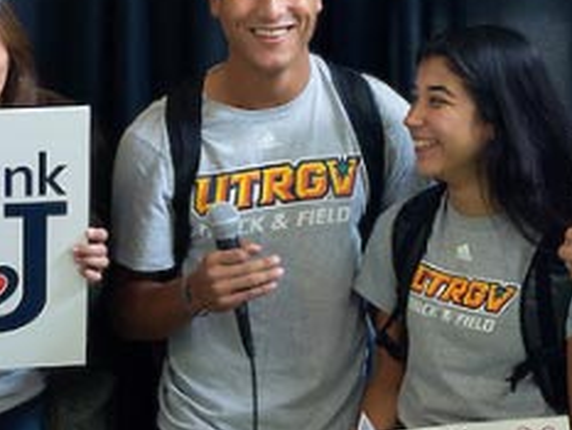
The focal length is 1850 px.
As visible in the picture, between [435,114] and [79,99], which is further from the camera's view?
[79,99]

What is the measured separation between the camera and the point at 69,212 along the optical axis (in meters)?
2.75

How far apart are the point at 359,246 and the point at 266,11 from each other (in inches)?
15.2

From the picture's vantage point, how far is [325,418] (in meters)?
2.82

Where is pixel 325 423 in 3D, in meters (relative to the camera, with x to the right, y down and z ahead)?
(0.06, 0.32, 2.82)

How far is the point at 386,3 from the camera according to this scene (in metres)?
3.26

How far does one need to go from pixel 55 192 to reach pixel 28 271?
0.42 ft

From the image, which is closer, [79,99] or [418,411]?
[418,411]

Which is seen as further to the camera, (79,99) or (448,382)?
(79,99)

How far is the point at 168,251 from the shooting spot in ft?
9.33

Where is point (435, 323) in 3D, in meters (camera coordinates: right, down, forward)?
(0.22, 0.16, 2.69)

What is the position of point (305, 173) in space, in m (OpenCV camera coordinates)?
(0.03, -0.06, 2.81)

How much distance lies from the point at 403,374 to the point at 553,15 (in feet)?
2.49

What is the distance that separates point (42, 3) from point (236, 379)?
0.86 metres

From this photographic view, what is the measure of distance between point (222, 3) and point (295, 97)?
0.18 meters

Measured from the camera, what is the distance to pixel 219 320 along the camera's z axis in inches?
112

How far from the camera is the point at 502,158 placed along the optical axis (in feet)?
8.87

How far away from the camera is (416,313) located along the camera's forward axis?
2.71m

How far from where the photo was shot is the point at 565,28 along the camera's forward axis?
320cm

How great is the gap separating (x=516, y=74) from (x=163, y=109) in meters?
0.55

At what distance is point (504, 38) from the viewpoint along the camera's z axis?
2.75m
